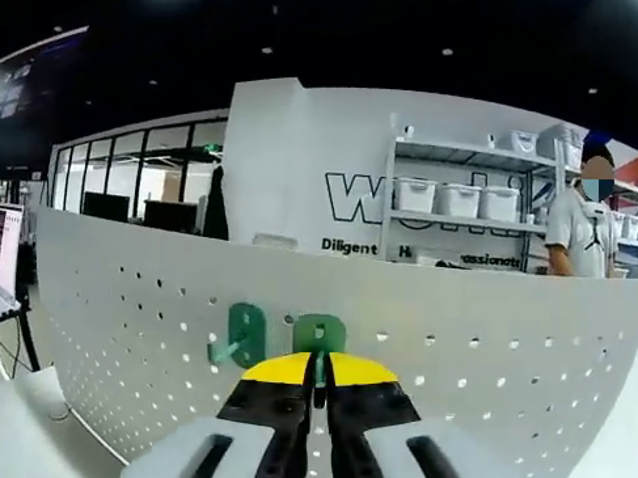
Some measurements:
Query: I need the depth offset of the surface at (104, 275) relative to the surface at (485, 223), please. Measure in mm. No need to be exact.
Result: -1685
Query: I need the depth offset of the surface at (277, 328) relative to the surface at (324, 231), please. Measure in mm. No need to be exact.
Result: -2524
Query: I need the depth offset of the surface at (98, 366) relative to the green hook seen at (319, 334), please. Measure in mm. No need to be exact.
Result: 89
